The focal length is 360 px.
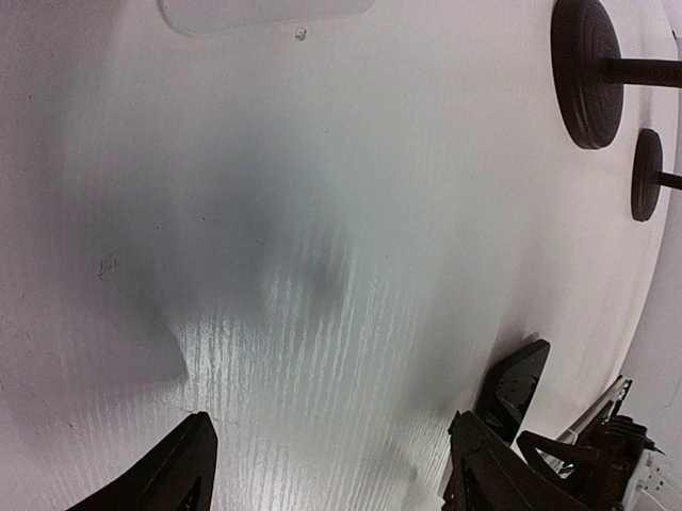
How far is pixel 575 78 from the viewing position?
16.0cm

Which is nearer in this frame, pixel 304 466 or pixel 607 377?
pixel 304 466

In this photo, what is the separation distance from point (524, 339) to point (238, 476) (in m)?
0.20

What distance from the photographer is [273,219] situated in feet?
0.35

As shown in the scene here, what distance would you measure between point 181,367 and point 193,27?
0.10 meters

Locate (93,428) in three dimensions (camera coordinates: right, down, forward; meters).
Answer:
(-0.078, 0.059, 0.092)

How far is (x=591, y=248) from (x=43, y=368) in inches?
13.94

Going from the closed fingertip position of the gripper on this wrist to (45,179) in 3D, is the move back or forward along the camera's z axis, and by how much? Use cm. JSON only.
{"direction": "back", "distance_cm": 2.2}

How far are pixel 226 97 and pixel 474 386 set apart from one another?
20.3cm

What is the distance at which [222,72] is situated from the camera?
0.288ft

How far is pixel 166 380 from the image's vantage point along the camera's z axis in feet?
0.34

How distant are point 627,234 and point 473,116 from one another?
1.093 ft

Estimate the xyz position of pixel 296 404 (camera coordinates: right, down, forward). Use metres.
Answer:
(-0.013, 0.060, 0.131)

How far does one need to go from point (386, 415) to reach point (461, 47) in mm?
170

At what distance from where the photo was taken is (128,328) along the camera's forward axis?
9.3 centimetres

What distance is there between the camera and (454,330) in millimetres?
169

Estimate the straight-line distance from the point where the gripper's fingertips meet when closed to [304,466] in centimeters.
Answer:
6.9

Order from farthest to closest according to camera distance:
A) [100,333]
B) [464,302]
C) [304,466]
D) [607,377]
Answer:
[607,377] → [464,302] → [304,466] → [100,333]

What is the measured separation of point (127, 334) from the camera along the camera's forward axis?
93 mm

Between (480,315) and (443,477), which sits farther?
(443,477)

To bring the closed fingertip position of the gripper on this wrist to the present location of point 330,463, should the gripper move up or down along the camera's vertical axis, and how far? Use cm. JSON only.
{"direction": "down", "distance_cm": 4.9}

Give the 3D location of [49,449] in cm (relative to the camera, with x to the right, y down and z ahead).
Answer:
(-9.6, 6.8, 8.4)

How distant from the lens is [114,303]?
8.9 cm

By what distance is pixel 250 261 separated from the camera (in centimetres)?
10.7

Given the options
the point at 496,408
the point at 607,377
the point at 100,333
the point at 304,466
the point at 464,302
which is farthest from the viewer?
the point at 607,377

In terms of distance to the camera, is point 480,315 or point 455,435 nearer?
point 455,435

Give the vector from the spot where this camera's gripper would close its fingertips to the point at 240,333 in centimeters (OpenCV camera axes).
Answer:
(-2.9, -2.6, 1.9)
